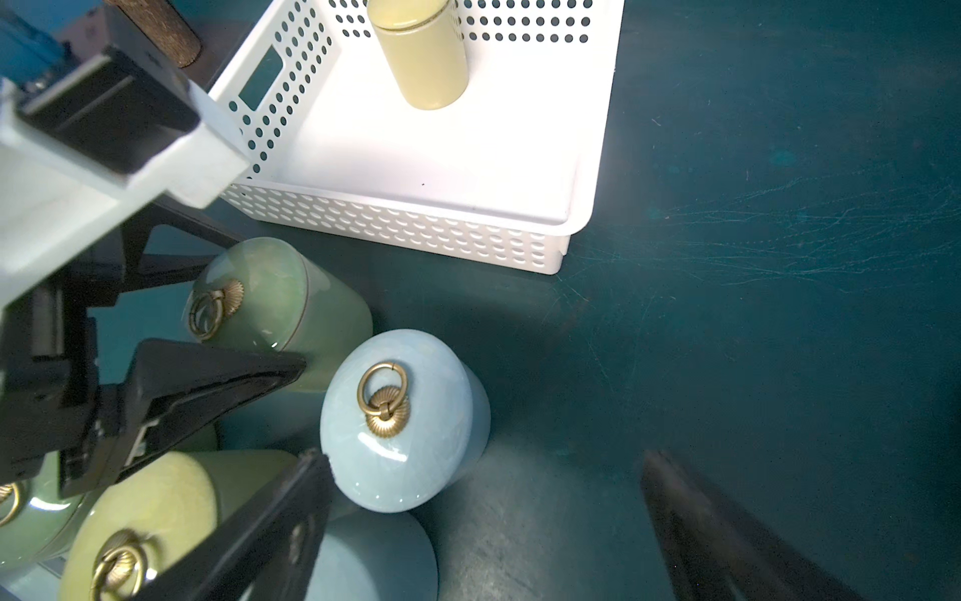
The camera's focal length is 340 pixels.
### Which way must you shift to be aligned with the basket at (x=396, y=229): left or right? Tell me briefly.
Left.

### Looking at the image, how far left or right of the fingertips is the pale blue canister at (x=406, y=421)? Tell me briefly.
3.7 centimeters left.

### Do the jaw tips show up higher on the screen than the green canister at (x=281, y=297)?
No.

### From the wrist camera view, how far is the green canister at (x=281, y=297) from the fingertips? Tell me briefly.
About 15.6 centimeters from the green canister at (x=281, y=297).

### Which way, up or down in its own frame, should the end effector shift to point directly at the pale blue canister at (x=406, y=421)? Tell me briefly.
It's down in the gripper's frame.

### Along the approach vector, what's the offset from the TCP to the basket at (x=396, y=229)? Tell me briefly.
Estimated 20.0 centimeters.

